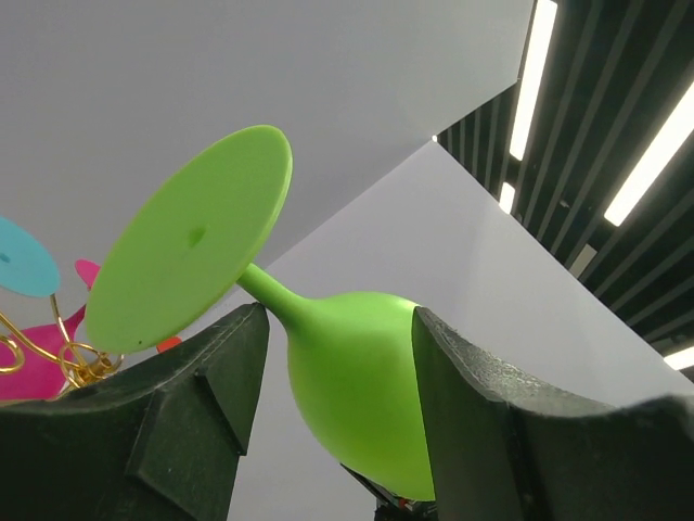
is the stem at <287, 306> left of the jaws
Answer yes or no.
yes
